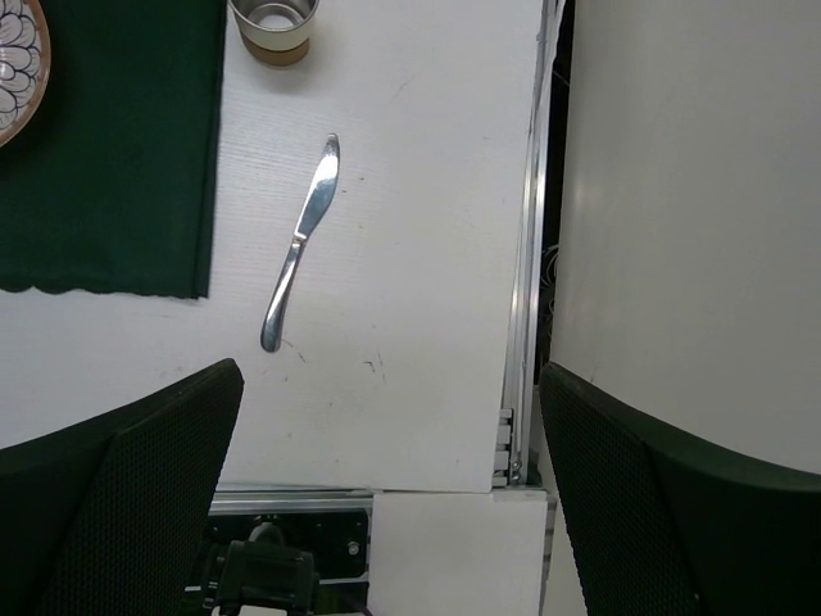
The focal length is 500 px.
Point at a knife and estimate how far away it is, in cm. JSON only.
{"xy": [299, 244], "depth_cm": 49.8}
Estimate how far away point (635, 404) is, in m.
0.443
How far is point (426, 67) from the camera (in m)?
0.520
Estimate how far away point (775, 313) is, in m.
0.322
